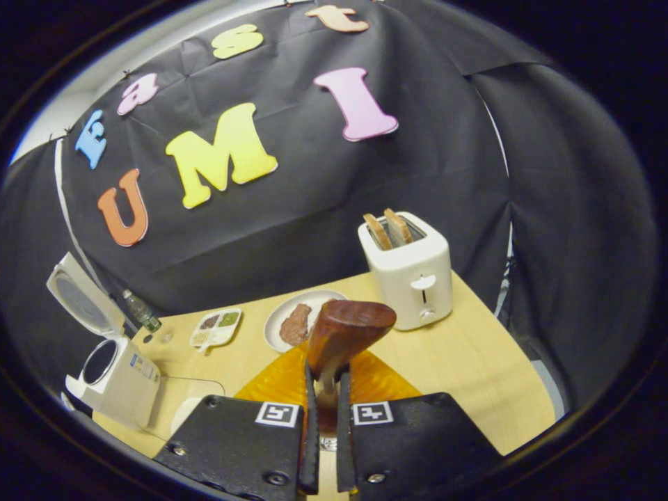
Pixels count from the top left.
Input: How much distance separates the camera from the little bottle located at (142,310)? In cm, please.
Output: Roughly 46.2 cm from the viewpoint.
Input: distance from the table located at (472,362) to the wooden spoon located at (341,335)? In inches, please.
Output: I'd say 12.3 in.
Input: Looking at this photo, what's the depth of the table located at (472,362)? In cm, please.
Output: Looks like 25.1 cm.
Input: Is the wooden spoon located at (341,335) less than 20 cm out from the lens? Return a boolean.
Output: true
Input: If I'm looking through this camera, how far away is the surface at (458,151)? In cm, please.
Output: Its depth is about 56.1 cm.
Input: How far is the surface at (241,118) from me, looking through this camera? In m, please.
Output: It's 0.549 m away.
